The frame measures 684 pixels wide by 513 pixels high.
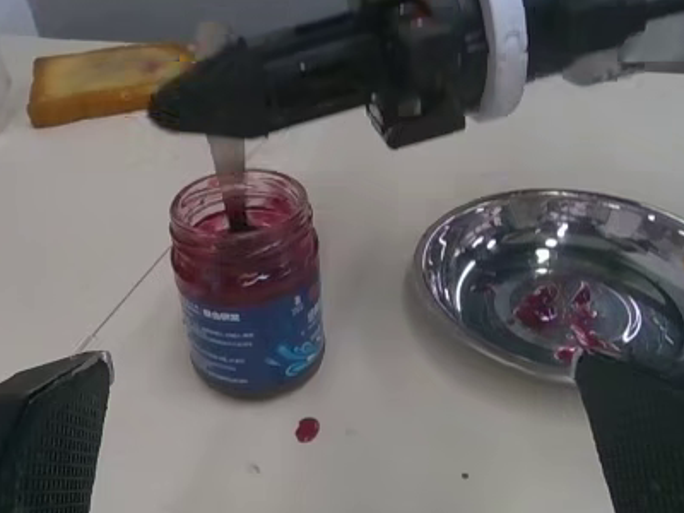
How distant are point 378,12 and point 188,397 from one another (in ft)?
0.553

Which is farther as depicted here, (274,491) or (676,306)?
(676,306)

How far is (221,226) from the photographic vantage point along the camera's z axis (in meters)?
0.247

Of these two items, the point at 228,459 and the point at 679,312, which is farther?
the point at 679,312

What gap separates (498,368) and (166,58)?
17.06 inches

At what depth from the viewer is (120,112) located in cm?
55.5

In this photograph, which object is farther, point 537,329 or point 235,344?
point 537,329

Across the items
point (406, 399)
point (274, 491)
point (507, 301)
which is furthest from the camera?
point (507, 301)

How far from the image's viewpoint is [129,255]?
0.372 meters

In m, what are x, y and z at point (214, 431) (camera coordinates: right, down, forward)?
(-0.051, 0.071, 0.267)

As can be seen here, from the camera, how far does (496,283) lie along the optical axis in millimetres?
333

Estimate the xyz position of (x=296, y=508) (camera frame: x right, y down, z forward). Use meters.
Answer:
(-0.016, 0.090, 0.235)

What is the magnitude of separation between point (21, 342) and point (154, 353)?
0.068m

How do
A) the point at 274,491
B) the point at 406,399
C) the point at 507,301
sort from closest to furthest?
the point at 274,491, the point at 406,399, the point at 507,301

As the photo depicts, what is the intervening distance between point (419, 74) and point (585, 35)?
53 millimetres

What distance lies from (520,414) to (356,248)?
0.134 m

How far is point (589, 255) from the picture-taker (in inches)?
13.55

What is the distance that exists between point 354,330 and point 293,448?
7.3 cm

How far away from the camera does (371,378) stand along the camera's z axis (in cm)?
28.9

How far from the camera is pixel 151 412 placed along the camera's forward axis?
0.902 feet

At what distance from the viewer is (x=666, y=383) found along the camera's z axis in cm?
8.2

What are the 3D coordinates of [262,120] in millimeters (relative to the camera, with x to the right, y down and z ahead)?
(-27, -44, 228)

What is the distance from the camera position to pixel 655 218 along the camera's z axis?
1.100ft
